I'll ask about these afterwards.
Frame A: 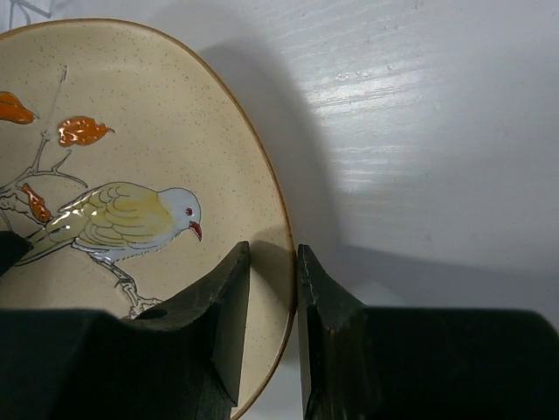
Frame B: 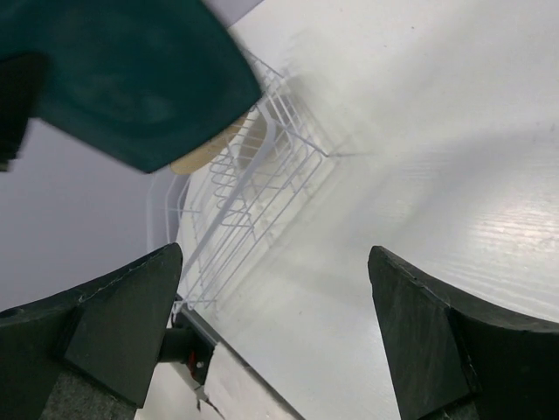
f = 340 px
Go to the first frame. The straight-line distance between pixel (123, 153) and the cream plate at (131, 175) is 0.4 in.
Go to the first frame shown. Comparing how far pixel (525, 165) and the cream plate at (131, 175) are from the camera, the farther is the cream plate at (131, 175).
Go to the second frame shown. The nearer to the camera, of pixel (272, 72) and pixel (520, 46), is pixel (520, 46).
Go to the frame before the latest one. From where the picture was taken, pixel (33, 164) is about 6.4 in away.
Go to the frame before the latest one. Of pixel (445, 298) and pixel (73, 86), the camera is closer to pixel (445, 298).
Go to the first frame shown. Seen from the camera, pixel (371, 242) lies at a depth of 5.6 in.
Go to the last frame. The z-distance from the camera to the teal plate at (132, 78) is 10.7 in.
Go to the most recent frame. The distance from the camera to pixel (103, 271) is 34.0 in.
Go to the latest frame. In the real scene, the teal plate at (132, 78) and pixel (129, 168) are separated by 26.4 in, point to point.
